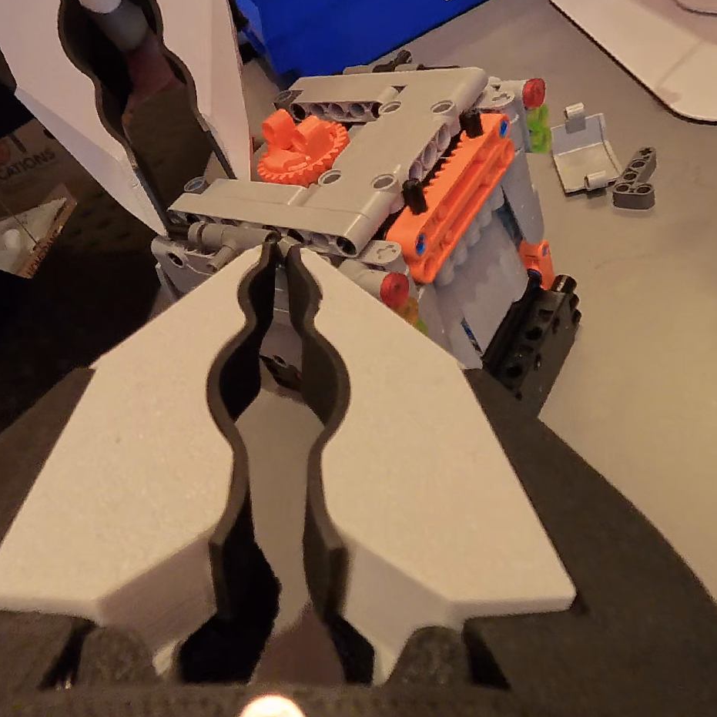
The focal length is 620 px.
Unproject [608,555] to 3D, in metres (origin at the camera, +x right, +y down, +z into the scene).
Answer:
(0.026, 0.021, 0.074)

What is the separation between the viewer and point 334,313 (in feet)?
0.354

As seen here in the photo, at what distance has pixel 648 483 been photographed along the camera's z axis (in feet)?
0.641

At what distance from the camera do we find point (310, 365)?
4.12 inches

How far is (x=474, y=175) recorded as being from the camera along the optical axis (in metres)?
0.162

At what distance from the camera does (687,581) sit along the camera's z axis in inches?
2.87

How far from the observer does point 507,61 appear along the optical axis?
1.261 ft

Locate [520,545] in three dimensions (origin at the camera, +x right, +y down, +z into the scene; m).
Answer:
(0.017, 0.020, 0.074)

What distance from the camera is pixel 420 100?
17.2 centimetres

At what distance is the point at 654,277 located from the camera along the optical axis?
0.242 m

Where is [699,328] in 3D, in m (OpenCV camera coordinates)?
(0.111, -0.012, 0.223)

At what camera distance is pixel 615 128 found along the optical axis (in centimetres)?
30.5
